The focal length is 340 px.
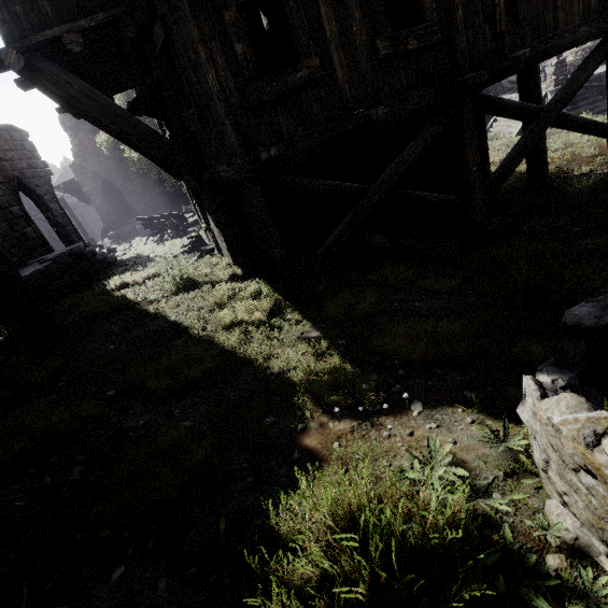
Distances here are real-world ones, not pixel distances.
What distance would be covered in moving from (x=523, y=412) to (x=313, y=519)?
1614 mm

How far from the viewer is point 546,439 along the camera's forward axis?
178 cm

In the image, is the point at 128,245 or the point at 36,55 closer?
the point at 36,55

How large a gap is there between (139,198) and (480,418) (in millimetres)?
33877

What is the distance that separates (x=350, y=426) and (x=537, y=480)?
1276 mm

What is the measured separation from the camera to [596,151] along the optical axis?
1279 cm

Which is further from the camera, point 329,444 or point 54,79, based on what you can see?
point 54,79

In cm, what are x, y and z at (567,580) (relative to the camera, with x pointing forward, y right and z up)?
(149, 117, -123)

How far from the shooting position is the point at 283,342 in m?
4.63

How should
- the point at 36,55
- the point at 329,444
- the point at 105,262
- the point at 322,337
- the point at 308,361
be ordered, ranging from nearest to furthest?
the point at 329,444, the point at 308,361, the point at 322,337, the point at 36,55, the point at 105,262

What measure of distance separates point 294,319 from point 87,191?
3196cm

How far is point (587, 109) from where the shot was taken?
16.8 meters

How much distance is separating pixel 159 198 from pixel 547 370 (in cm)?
3380

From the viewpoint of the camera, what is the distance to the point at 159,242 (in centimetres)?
1735

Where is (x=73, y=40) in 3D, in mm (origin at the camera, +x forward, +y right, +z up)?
(5913, -3866, 4394)

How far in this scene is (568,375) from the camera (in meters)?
2.14

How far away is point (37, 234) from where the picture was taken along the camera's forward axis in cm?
1362

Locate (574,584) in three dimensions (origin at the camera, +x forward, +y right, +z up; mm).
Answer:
(1507, 1210, -1265)

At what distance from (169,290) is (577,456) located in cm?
808

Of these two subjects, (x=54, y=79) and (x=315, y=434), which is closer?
(x=315, y=434)

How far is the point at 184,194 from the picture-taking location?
107 ft

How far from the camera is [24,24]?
19.5ft

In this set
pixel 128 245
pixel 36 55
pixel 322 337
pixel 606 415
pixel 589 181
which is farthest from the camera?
pixel 128 245
